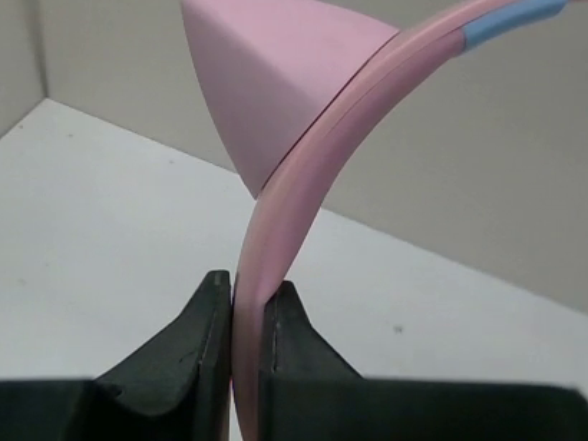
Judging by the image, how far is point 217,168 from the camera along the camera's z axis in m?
0.794

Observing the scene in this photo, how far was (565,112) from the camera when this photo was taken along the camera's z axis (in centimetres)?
58.9

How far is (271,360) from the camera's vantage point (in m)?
0.088

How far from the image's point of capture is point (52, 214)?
67.9cm

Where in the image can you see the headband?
(290, 185)

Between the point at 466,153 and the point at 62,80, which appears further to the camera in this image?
the point at 62,80

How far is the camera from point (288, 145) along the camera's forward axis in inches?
4.85

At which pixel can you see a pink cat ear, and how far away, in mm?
[276,63], 122 mm

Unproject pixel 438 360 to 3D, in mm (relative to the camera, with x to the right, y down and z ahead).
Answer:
(171, 166, 673)

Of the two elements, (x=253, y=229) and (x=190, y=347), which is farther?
(x=253, y=229)

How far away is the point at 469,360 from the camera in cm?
68.3

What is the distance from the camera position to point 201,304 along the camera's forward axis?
115 mm

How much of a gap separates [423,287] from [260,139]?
2.124 feet

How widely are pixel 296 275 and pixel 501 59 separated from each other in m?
0.337

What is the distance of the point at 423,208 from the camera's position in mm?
736

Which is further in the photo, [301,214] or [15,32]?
[15,32]

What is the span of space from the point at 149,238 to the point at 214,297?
59.2 cm

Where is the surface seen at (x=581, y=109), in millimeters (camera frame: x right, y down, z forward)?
(294, -113, 582)

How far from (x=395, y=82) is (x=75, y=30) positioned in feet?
2.287
